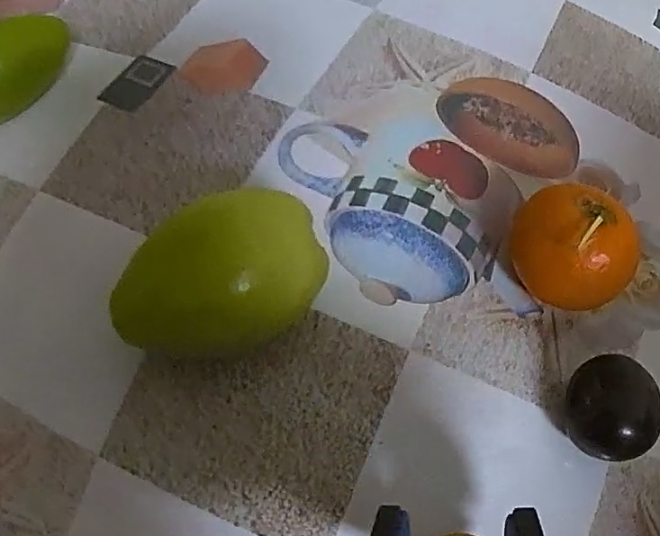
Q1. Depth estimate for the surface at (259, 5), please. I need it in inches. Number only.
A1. 8.1

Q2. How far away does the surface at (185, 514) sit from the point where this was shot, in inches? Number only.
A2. 5.1

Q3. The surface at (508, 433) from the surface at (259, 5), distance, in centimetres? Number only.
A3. 18.5

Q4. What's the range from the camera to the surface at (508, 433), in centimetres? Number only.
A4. 14.0

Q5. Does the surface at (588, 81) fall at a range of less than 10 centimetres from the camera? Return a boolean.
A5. false

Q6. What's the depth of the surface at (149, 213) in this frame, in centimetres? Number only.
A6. 16.6

